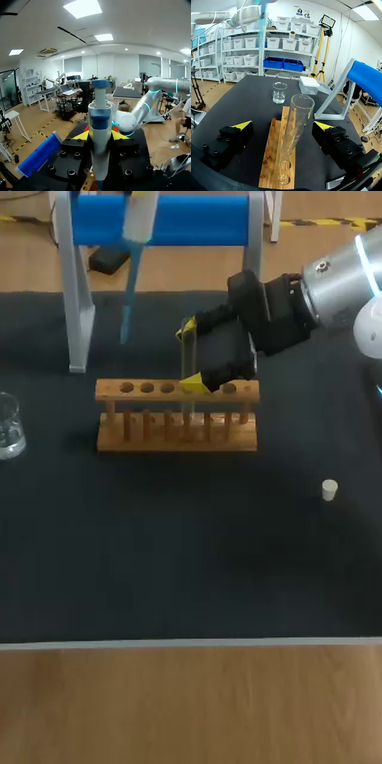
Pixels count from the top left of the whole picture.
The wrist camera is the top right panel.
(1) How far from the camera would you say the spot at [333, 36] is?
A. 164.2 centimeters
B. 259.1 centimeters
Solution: A
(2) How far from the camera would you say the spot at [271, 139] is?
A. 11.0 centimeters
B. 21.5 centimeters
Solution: B
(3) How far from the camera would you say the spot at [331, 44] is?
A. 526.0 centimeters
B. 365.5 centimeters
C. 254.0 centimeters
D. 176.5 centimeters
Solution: D
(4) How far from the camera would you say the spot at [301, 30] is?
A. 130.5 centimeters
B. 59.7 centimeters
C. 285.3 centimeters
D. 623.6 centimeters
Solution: A
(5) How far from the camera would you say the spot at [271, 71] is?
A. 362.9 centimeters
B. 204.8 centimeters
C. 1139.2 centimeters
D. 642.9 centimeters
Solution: B
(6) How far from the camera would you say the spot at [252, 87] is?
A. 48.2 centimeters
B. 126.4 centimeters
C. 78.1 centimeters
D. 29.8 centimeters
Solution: A
